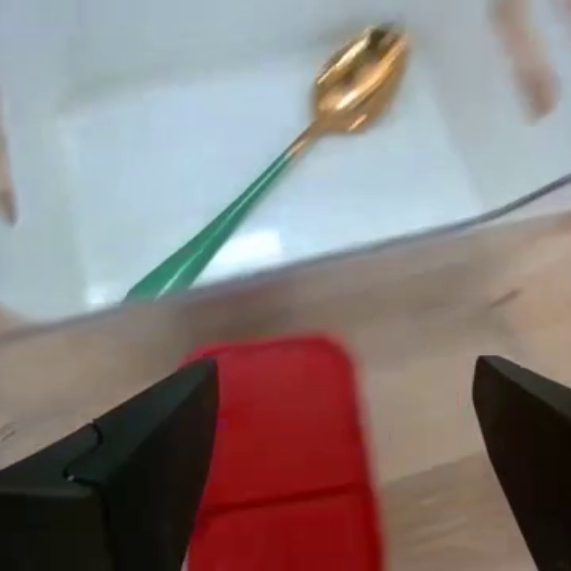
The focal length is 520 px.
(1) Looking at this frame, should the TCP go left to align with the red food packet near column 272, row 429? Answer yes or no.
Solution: yes
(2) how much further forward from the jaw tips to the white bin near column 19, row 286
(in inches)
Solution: 1.7 in
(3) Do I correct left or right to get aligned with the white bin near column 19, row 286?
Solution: left
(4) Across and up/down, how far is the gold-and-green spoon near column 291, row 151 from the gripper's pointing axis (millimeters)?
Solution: left by 18 mm and up by 35 mm
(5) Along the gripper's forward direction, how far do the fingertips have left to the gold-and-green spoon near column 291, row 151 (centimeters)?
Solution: 14.3 cm
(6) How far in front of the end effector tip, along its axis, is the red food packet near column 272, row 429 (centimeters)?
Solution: 0.8 cm
